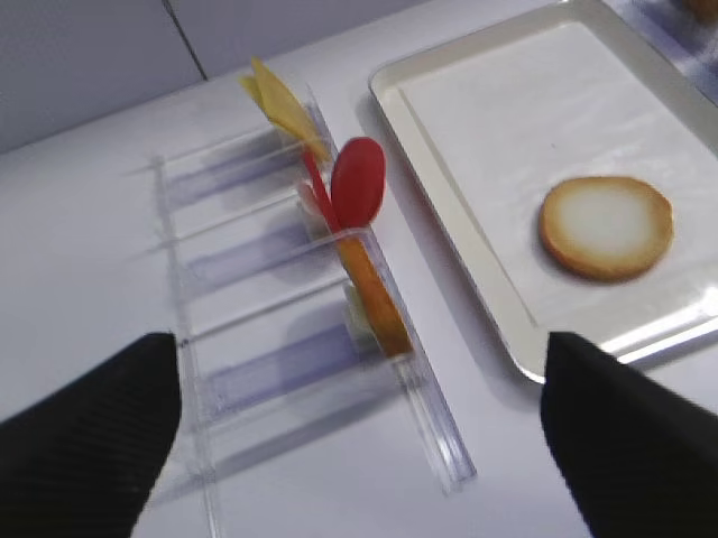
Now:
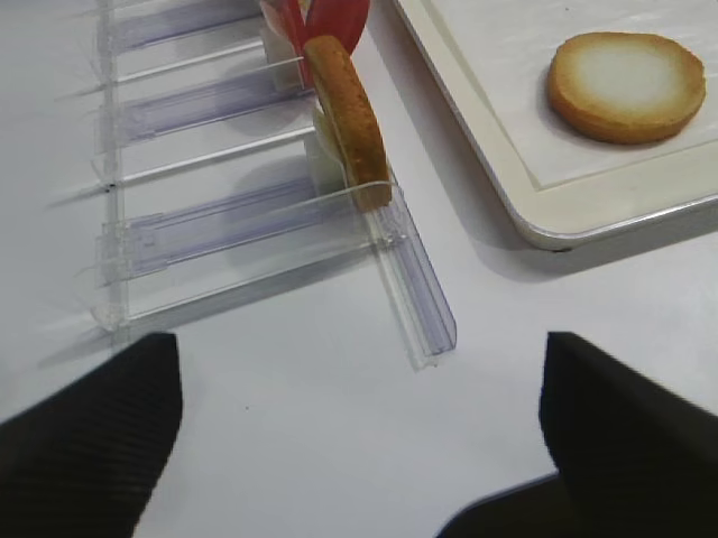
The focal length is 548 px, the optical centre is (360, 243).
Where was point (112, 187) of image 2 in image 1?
[186, 342]
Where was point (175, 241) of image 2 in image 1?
[242, 390]
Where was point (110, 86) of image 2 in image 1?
[172, 244]
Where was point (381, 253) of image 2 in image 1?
[411, 392]
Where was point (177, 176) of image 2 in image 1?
[237, 328]
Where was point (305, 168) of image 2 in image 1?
[340, 316]
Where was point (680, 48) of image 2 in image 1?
[651, 190]
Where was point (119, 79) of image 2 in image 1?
[179, 236]
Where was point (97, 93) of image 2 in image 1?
[161, 251]
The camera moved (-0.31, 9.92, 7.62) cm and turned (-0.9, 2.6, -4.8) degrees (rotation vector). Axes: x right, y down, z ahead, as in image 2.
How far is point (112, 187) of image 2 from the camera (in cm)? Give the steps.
In image 1: (186, 342)
Lens distortion: small
With the camera's turn undone = (186, 342) rotated by (0.9, -2.6, 4.8) degrees = (151, 319)
Shift in y = 319 - 187 = 132 px
Pixels from centre = 319 - 243 = 76 px
Depth = (focal length × move down - pixels from centre × move ahead) / shift = (548 × 9.92 - 76 × 7.62) / 132 = (5436.16 - 579.12) / 132 = 4857.04 / 132 = 36.8 cm
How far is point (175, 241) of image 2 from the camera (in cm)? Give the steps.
In image 1: (242, 390)
Lens distortion: small
With the camera's turn undone = (242, 390) rotated by (0.9, -2.6, 4.8) degrees = (205, 371)
Shift in y = 371 - 241 = 130 px
Pixels from centre = 371 - 243 = 128 px
Depth = (focal length × move down - pixels from centre × move ahead) / shift = (548 × 9.92 - 128 × 7.62) / 130 = (5436.16 - 975.36) / 130 = 4460.8 / 130 = 34.3 cm
